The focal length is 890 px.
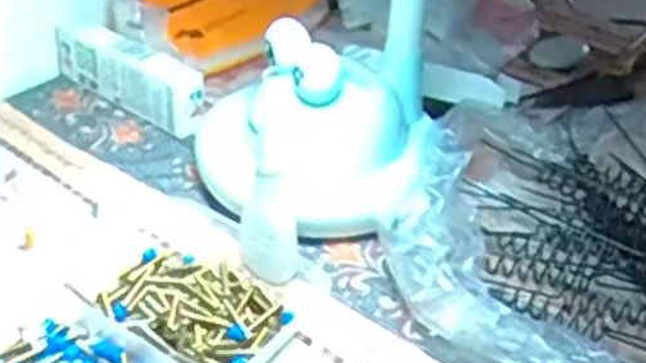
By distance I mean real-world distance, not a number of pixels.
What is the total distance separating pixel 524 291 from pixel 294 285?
12.0 cm

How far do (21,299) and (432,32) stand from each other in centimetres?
34.3

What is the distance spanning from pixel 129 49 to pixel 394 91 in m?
0.180

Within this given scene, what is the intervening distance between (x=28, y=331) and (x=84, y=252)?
7.4cm

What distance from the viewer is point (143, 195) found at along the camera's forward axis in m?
0.512

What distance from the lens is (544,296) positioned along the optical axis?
458 mm

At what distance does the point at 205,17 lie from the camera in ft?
2.212

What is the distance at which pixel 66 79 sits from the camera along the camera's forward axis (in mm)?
626

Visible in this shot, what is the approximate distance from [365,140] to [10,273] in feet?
0.660

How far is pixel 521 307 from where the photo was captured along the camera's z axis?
45.4 cm

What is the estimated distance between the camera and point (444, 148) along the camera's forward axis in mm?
495

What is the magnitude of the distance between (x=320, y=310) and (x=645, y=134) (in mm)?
257

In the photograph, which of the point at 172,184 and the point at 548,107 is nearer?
the point at 172,184

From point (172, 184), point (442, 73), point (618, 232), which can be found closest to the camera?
point (618, 232)

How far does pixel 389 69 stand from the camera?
53.5cm

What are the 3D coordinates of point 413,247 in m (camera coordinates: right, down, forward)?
(0.043, 0.032, 0.423)

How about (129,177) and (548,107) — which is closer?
(129,177)

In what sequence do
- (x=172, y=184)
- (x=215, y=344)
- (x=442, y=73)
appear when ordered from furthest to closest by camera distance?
1. (x=442, y=73)
2. (x=172, y=184)
3. (x=215, y=344)

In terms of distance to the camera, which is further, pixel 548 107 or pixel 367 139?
pixel 548 107

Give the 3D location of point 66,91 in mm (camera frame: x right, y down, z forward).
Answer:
(-178, -63, 615)

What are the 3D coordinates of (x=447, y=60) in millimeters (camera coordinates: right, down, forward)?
(88, -85, 623)

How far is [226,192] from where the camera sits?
1.639ft

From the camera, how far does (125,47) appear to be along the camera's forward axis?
581 millimetres
